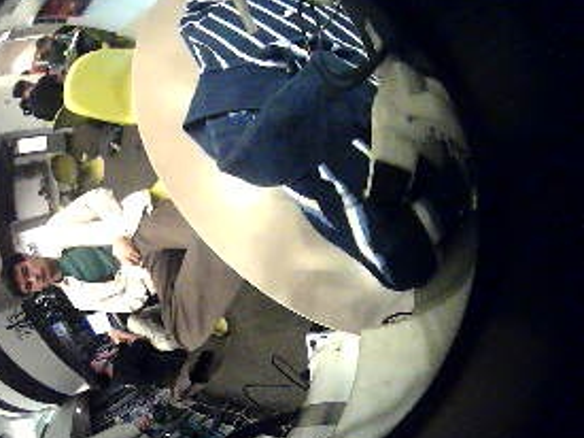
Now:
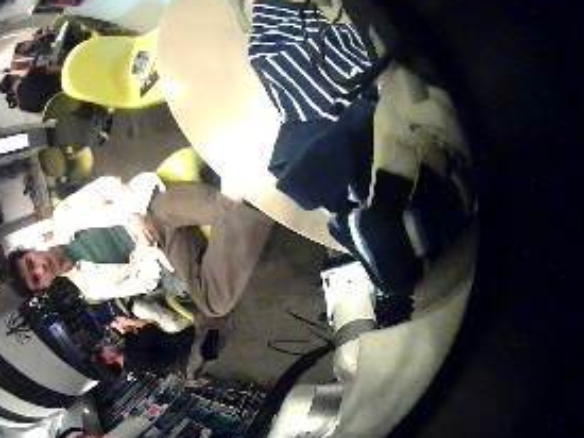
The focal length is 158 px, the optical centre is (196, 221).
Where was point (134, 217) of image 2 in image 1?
[121, 237]
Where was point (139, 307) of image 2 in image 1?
[133, 321]
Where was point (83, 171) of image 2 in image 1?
[96, 179]
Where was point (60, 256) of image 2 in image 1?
[52, 267]
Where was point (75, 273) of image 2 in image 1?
[64, 286]
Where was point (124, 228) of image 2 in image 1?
[110, 247]
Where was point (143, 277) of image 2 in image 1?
[127, 296]
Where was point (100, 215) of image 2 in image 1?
[89, 232]
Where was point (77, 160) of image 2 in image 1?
[90, 168]
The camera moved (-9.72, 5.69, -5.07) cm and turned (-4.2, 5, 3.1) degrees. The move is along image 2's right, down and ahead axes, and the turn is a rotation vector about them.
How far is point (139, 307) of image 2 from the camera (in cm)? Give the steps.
Same point in image 1: (133, 321)
Lens distortion: too large to triangulate
Depth ~ 104.8 cm
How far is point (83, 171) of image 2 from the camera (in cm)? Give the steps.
Same point in image 1: (96, 179)
Lens distortion: too large to triangulate
Depth ~ 210.8 cm
